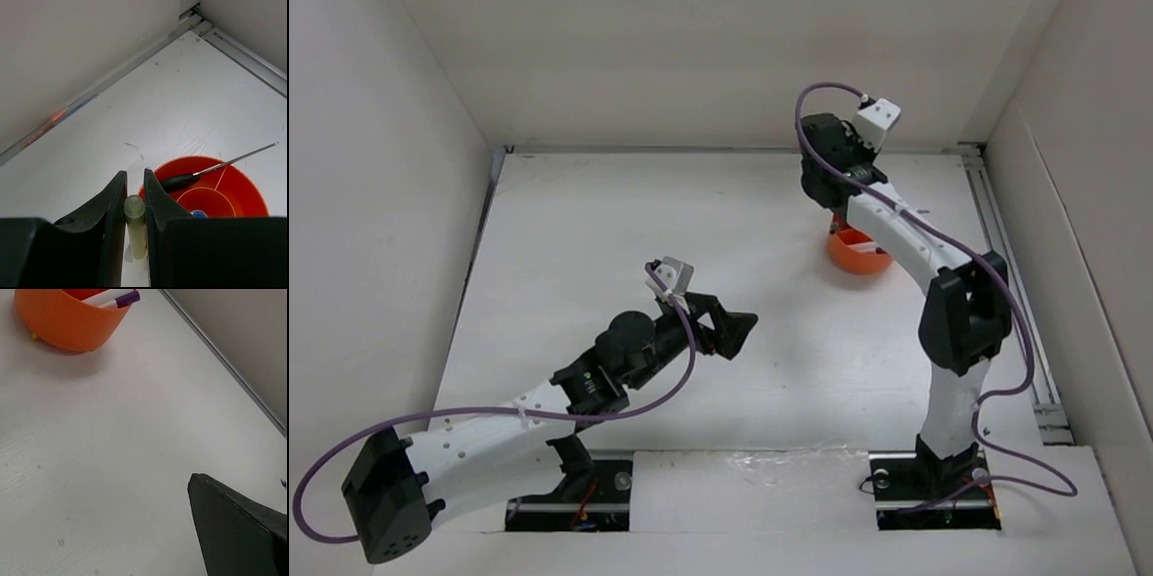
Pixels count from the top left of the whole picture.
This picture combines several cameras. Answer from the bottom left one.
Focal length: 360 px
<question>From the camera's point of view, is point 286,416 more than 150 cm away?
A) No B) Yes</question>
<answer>A) No</answer>
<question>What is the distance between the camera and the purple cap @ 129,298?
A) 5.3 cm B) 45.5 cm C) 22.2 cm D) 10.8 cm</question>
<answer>B) 45.5 cm</answer>
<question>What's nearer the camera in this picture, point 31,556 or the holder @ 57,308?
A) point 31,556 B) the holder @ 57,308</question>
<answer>A) point 31,556</answer>
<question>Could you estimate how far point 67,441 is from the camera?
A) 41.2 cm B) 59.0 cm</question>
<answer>A) 41.2 cm</answer>
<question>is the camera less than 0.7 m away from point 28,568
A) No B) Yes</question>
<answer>B) Yes</answer>
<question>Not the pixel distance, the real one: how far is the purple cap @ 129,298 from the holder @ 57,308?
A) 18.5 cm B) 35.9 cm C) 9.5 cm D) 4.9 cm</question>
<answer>C) 9.5 cm</answer>
